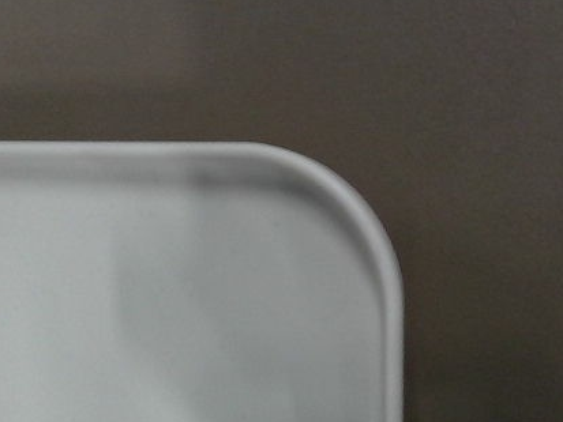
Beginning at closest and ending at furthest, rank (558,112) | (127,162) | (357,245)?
(558,112), (357,245), (127,162)

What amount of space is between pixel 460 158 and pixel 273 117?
0.162 ft

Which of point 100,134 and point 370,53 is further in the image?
point 100,134

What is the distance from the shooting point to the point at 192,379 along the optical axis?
193mm

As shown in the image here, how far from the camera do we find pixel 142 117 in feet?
0.597

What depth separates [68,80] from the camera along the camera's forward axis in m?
0.189

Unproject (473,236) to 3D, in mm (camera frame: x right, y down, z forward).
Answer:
(47, 6, 150)

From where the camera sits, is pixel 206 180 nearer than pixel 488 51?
No

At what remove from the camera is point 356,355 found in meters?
0.180

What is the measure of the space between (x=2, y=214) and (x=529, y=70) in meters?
0.165

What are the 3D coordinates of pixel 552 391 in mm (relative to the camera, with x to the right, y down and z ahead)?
(66, 44, 148)

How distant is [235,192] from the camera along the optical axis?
18.3 cm

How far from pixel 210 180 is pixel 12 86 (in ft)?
0.219

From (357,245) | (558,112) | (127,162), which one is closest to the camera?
(558,112)

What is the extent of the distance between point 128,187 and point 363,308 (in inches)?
3.11

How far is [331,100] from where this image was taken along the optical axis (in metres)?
0.159

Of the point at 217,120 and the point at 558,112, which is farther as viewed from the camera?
the point at 217,120

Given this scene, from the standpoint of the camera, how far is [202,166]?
0.181 meters

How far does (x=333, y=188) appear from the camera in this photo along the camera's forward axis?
0.530ft

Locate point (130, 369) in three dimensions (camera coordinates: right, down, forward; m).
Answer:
(-0.046, 0.049, 0.197)

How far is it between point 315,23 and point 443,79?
0.035 metres

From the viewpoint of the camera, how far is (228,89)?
0.558ft

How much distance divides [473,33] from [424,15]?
0.041ft
